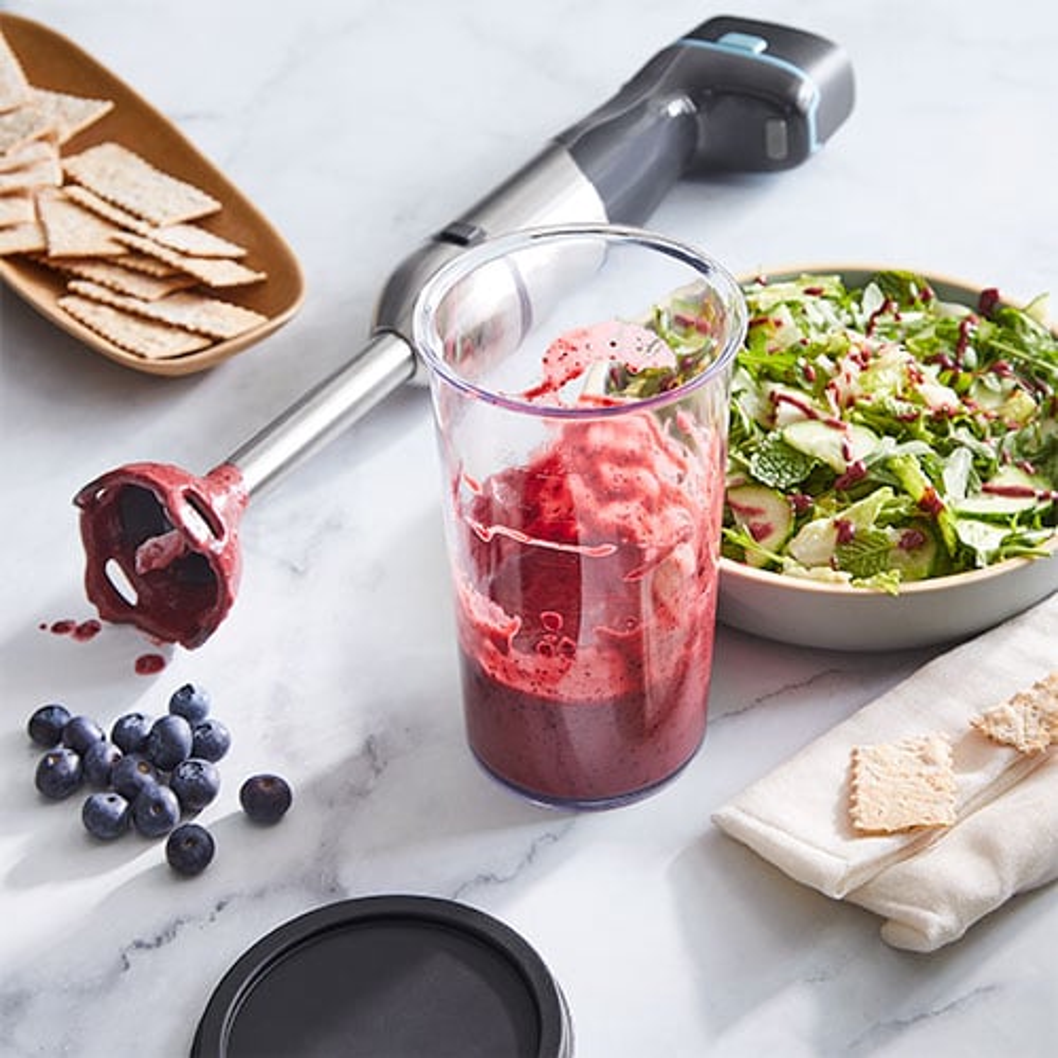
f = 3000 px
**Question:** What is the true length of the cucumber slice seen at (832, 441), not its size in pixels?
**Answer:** Approx. 0.035 meters

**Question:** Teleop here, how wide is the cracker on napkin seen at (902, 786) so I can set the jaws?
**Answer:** Approx. 0.038 meters

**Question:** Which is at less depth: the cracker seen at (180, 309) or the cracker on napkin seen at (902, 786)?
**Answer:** The cracker on napkin

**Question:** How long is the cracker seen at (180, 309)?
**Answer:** Approx. 0.081 meters

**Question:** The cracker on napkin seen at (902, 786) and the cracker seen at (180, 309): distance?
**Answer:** Approx. 0.400 meters

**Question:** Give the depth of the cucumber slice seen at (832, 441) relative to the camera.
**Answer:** Approx. 1.112 meters

